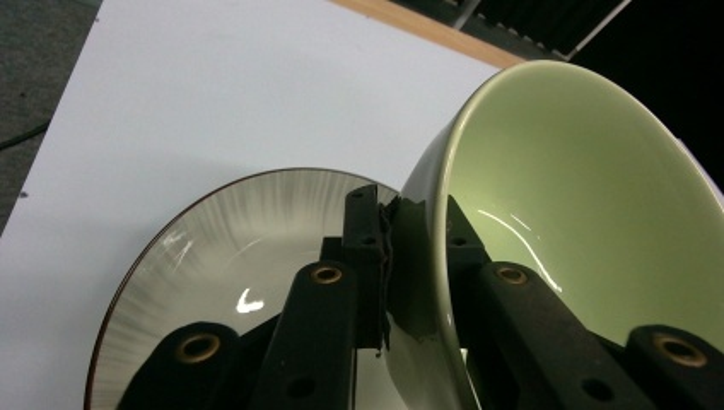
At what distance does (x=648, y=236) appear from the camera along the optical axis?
0.527ft

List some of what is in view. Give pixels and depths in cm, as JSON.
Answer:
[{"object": "green bowl", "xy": [581, 222], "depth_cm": 17.4}, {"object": "white bowl", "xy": [221, 248], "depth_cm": 16.4}]

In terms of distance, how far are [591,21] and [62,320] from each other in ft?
9.011

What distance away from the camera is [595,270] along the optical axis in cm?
17.2

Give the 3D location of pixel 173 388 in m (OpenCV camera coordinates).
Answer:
(-0.026, 0.025, 0.051)

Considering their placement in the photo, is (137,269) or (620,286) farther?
(620,286)

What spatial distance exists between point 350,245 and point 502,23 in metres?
2.565

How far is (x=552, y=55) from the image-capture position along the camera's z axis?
7.899 feet

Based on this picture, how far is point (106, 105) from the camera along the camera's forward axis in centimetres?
19.3

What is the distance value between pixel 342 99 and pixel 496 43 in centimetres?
213.3

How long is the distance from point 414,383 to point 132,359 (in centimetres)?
10.0

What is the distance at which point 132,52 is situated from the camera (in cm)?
21.8

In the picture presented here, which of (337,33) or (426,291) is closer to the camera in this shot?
(426,291)

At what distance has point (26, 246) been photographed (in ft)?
0.477

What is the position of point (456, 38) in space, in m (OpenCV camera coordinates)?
(0.123, -0.217, 0.480)

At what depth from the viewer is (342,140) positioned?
25.7 cm

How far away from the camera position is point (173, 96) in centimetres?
21.4

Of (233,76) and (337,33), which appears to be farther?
(337,33)
